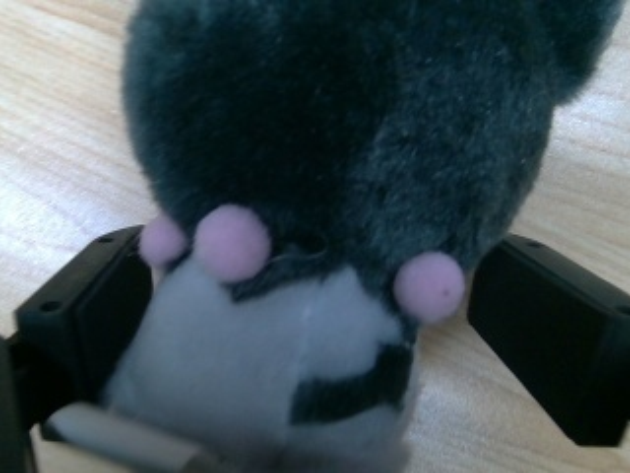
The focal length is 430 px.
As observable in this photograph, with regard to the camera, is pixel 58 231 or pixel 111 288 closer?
pixel 111 288

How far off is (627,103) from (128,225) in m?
0.121

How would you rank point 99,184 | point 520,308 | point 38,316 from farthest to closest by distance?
point 99,184
point 520,308
point 38,316

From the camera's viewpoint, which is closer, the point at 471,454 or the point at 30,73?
the point at 30,73

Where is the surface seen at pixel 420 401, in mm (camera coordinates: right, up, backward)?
(27, -43, -115)

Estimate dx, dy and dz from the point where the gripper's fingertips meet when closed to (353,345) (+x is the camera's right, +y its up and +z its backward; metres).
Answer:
(0.007, -0.009, 0.053)

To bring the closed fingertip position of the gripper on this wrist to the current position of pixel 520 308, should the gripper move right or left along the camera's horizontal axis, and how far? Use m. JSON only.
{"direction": "right", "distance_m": 0.038}

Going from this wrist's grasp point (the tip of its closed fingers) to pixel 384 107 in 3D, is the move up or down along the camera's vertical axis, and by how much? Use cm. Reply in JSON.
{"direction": "up", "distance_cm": 2.3}

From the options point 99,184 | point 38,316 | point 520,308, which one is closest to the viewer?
point 38,316

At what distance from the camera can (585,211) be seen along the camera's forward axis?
108 millimetres

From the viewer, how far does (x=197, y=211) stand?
0.194 ft

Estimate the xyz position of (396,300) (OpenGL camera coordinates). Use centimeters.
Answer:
(1.1, -0.9, -6.2)

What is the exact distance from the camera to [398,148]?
57 mm

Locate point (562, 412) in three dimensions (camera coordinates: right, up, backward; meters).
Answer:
(0.039, -0.028, -0.071)

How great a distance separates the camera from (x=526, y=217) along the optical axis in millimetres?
108

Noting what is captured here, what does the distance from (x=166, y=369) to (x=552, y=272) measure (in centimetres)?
6.3

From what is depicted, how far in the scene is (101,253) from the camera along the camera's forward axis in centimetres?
7.6

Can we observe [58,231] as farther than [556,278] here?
Yes

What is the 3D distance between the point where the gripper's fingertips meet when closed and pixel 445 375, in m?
0.046

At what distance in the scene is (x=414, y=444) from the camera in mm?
116

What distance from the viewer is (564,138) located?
0.346ft

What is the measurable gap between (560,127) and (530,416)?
0.240 ft

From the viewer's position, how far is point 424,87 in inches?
2.18

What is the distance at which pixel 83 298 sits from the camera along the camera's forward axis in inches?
2.46

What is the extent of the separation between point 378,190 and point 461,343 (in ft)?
0.232

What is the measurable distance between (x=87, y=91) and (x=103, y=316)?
0.060 meters

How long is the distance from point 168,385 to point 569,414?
6.1cm
